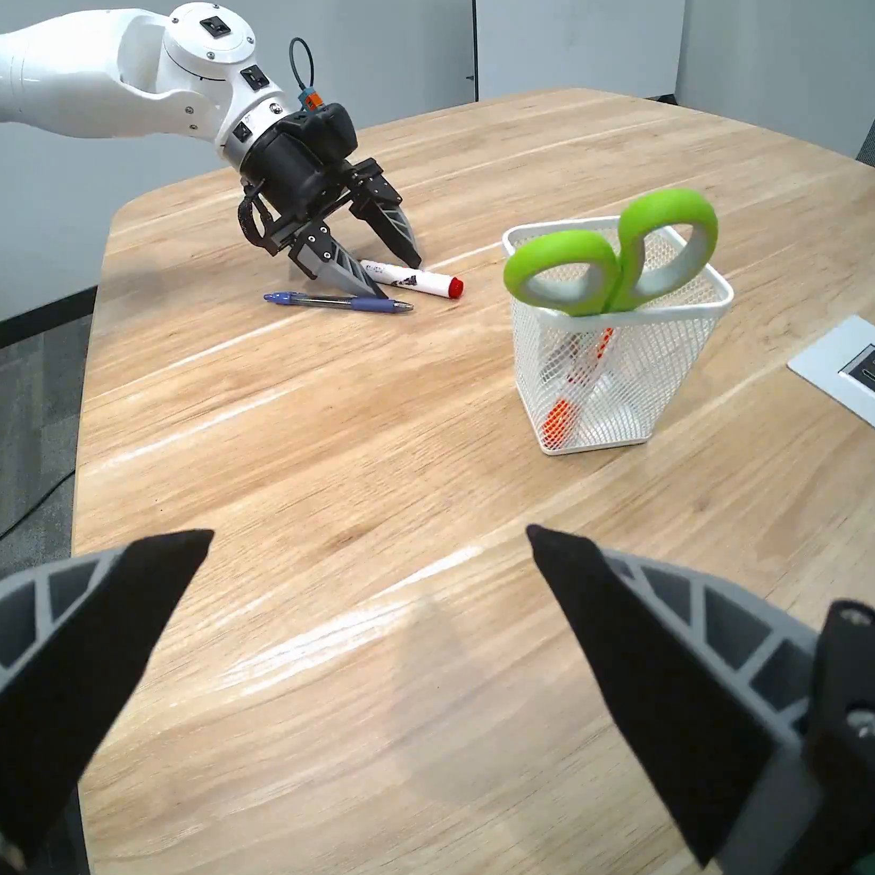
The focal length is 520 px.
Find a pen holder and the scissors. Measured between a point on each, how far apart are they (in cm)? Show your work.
Pen holder: at (598, 378), depth ≈ 25.7 cm
Scissors: at (612, 286), depth ≈ 20.1 cm
Gap in the image plane ≈ 3.9 cm
Depth gap = 25.7 - 20.1 = 5.6 cm
Straight-line distance = √(gap in the image plane² + depth gap²) = √(3.9² + 5.6²) = 6.8 cm
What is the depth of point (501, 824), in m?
0.178
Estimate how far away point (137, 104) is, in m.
0.390
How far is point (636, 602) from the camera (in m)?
0.077
